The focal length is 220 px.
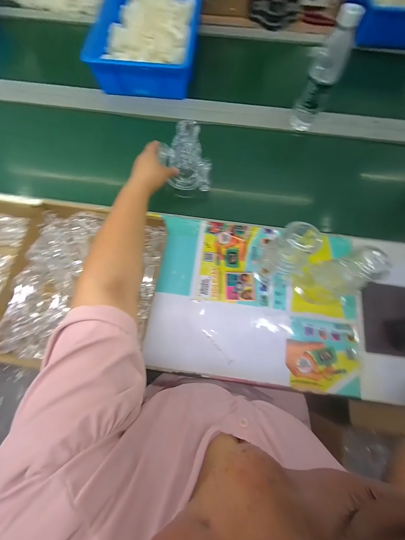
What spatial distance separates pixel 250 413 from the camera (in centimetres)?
31.0

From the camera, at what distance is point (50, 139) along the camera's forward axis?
1.22 metres

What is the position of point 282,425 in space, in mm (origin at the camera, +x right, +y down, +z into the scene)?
(109, 213, 307)

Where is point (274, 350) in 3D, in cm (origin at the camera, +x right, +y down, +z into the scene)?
(14.2, 15.9, 44.4)

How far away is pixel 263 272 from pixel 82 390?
0.38 metres

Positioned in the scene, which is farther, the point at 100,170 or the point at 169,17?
the point at 100,170

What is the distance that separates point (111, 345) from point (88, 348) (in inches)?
0.91

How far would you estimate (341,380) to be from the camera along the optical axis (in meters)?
0.43

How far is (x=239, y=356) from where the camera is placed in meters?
0.44

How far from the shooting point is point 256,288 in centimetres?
47.8

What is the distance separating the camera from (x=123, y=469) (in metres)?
0.19

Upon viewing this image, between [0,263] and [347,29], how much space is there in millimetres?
831

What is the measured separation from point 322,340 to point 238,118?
2.327ft

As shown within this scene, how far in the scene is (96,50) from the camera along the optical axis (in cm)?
62.4

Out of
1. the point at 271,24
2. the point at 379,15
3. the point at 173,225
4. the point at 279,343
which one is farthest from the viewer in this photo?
the point at 271,24

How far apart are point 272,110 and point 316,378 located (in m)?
0.71

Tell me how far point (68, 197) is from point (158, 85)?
1142 millimetres

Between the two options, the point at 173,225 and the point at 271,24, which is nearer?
the point at 173,225

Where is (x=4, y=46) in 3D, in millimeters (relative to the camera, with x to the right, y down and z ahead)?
(-694, -782, 787)

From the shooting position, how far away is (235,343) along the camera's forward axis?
44.8 centimetres

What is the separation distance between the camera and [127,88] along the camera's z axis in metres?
0.62

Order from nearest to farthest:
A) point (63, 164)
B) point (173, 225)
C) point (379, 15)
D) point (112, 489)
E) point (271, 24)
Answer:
point (112, 489) < point (173, 225) < point (379, 15) < point (271, 24) < point (63, 164)

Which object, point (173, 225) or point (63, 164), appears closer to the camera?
point (173, 225)
